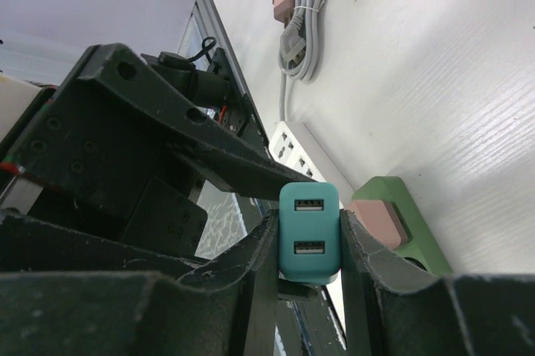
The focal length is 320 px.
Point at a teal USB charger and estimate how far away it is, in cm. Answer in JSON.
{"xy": [309, 257], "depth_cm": 12.9}
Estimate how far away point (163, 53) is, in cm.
47.5
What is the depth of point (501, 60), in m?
0.239
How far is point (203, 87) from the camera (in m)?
0.531
